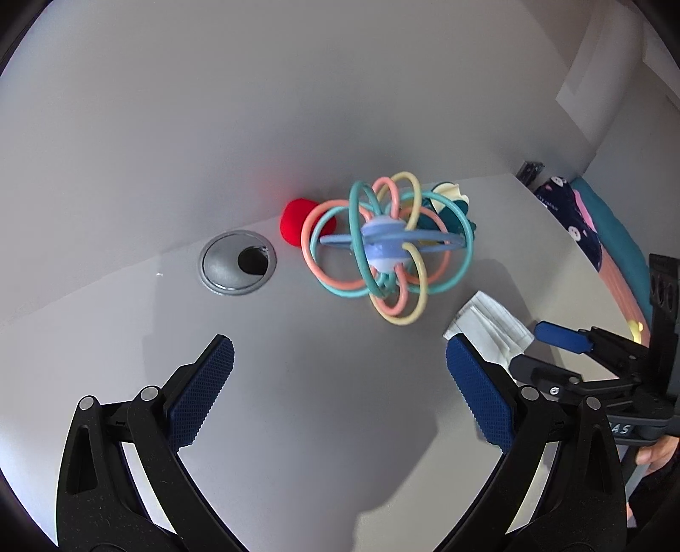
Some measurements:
- How far from the camera would you say point (371, 227) is?
- ~16.2 cm
- How far is point (471, 238) from where the picture was taken?
- ~16.4 cm
- Tell me the distance from the camera to point (147, 333).
- ~14.7 cm
- How far would I have to move to get from point (305, 484) to point (135, 286) in a straight line?
- ~19.1 cm
- How far do you reckon point (147, 333) is from point (471, 238)?
- ~23.9 cm
